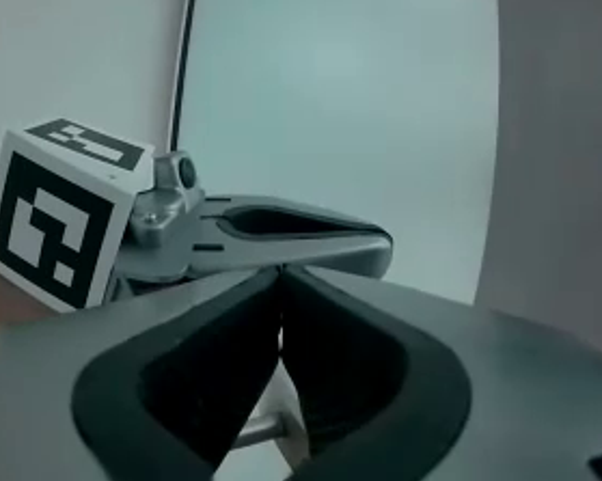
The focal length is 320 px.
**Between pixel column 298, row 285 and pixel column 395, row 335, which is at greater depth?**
pixel column 298, row 285

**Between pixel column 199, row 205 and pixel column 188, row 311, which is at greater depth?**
pixel column 199, row 205

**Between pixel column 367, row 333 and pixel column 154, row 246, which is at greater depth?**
pixel column 154, row 246

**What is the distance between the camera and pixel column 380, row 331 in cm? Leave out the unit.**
8.4

